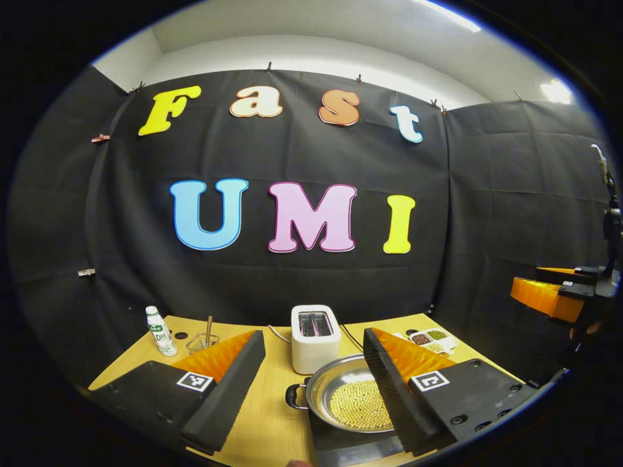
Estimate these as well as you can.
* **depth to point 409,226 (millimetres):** 900
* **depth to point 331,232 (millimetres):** 847
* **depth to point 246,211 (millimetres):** 778
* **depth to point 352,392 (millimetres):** 315
